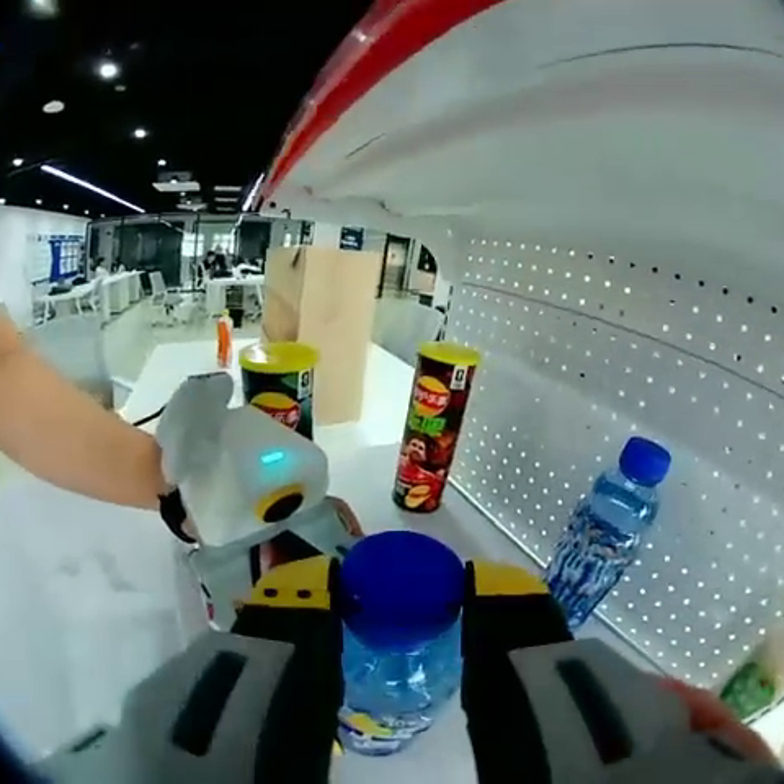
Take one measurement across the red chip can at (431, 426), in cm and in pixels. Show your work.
Actual size ≈ 5.9 cm
Endpoints: (407, 420), (457, 433)
Size in the image = √((457 - 407)² + (433 - 420)²) = 52 px
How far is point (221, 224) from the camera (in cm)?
567.1
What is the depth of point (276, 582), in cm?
8.0
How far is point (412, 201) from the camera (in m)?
0.332
